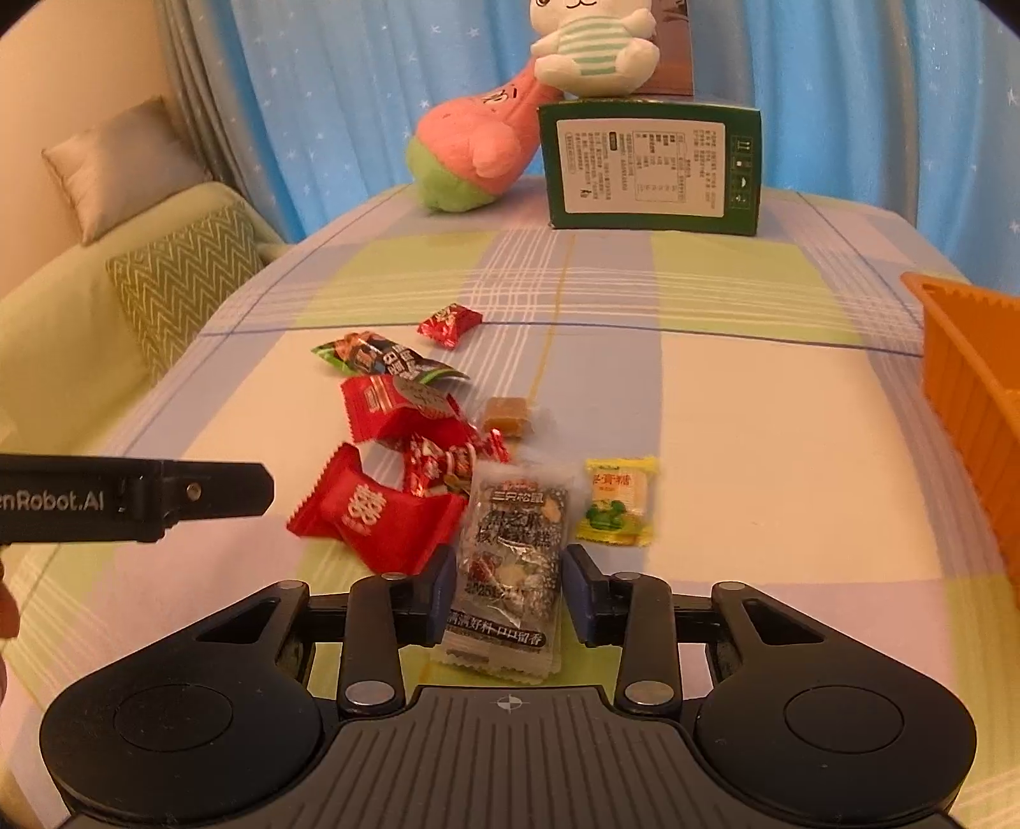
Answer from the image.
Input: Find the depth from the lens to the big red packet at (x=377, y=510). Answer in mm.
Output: 186 millimetres.
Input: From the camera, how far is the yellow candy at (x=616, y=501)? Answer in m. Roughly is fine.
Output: Roughly 0.19 metres.
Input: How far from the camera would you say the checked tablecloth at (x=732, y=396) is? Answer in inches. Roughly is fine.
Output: The camera is 9 inches from the checked tablecloth at (x=732, y=396).
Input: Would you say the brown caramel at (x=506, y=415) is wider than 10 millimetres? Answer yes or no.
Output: Yes
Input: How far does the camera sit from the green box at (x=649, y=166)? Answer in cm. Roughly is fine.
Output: The camera is 37 centimetres from the green box at (x=649, y=166).
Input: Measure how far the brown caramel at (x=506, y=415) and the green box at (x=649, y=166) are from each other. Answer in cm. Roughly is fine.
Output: Straight line: 30 centimetres.
